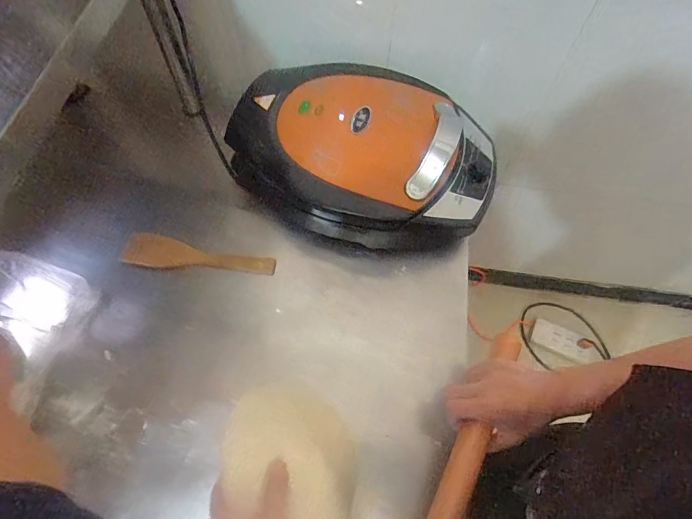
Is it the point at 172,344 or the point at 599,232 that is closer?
the point at 172,344

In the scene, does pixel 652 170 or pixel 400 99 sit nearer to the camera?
pixel 400 99

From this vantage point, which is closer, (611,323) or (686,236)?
(686,236)

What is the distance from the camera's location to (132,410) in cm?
54.9

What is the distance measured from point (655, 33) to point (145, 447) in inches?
34.73

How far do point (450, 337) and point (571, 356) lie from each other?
0.950 m

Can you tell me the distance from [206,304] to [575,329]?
1214 mm

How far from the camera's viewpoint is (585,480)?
0.926 ft

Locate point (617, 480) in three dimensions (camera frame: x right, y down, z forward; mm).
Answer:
(170, 139, 260)

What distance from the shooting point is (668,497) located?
0.227 m

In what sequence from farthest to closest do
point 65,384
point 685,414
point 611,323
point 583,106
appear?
point 611,323, point 583,106, point 65,384, point 685,414

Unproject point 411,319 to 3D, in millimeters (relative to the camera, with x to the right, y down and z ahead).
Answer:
(98, 90, 618)

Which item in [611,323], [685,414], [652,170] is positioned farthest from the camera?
[611,323]

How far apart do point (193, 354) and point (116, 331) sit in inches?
4.78

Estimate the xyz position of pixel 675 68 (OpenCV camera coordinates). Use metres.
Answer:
(0.522, -0.303, 0.654)

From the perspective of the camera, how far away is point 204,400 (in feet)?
1.821

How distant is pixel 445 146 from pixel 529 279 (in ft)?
3.026

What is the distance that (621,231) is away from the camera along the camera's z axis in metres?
1.122

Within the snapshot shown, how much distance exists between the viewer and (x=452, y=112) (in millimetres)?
659

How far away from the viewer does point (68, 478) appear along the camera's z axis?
0.506m

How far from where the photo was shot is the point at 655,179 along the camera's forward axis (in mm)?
936

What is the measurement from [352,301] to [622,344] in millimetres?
1234

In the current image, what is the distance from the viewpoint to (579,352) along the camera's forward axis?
1.317m
